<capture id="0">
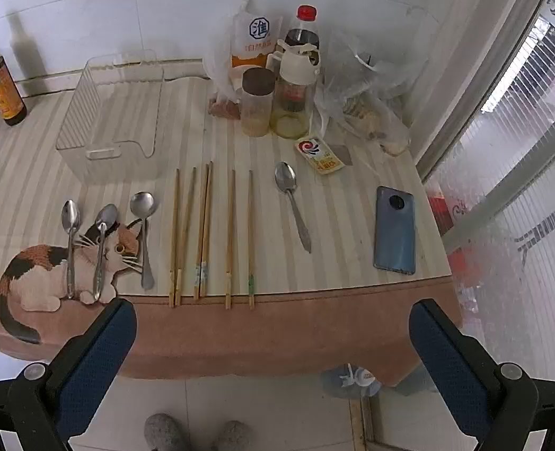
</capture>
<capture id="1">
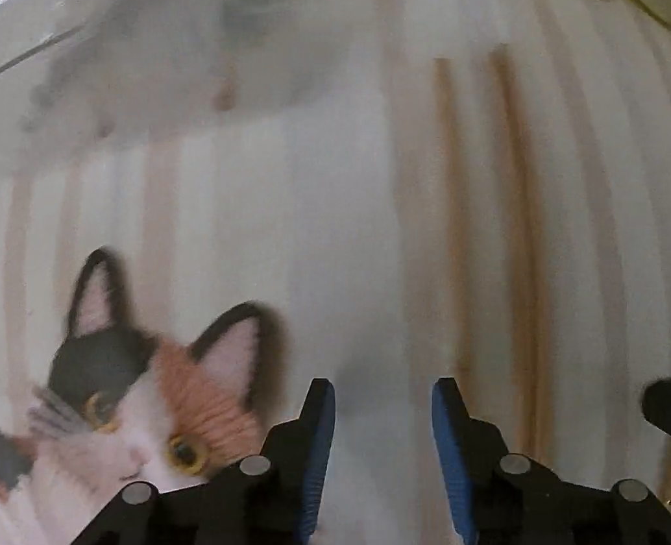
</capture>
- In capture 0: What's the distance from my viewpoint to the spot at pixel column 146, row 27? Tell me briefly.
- Roughly 51.5cm.
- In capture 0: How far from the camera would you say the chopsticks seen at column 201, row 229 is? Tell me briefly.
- Roughly 47.3cm from the viewpoint.
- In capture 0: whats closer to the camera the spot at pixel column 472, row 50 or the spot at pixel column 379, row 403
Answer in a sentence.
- The spot at pixel column 472, row 50 is closest.
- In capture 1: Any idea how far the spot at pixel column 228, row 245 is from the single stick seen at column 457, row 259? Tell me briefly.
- About 8.4cm.
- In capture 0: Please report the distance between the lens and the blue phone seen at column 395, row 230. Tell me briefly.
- About 51.2cm from the camera.
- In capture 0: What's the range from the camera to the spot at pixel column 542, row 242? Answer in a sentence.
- It's 41.8cm away.
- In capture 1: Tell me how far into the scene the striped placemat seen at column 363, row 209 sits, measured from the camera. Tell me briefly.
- Maybe 14.4cm.
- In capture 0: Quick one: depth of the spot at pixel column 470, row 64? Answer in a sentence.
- I'd say 48.9cm.
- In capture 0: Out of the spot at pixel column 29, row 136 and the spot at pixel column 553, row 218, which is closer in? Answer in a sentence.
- The spot at pixel column 553, row 218 is closer.
